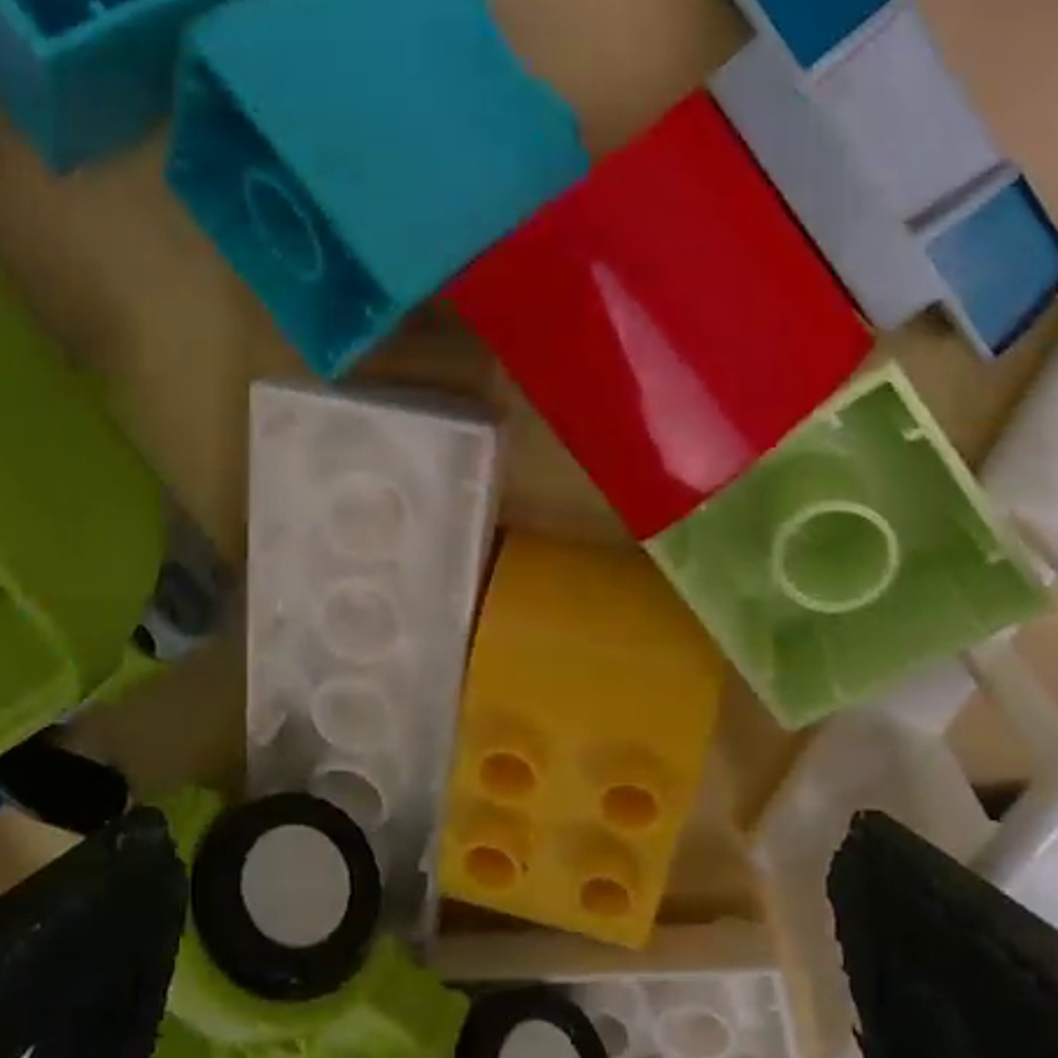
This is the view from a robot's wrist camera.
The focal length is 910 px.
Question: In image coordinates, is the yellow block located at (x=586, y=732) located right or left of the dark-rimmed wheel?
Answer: Right

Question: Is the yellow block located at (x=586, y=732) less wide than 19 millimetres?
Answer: No

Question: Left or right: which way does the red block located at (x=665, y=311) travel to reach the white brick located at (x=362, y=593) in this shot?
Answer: Left

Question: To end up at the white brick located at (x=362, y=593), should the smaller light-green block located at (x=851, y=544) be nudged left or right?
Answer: Left

